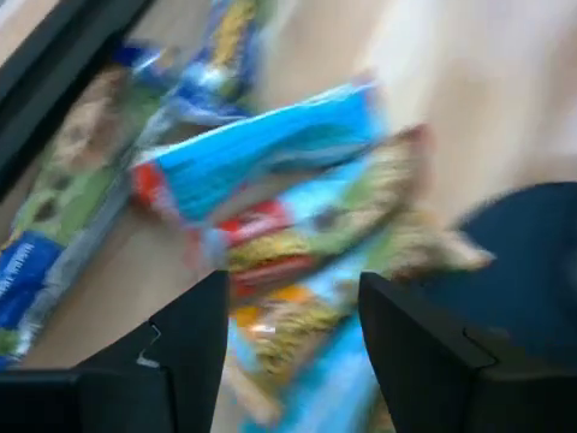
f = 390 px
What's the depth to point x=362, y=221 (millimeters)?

approximately 164 millimeters

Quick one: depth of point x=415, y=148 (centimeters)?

approximately 18.4 centimeters

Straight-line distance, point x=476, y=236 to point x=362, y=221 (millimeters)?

approximately 87 millimeters

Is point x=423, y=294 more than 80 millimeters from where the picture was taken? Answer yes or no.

yes

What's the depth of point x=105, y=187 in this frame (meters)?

approximately 0.122 meters

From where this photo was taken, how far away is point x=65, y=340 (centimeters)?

approximately 12.9 centimeters

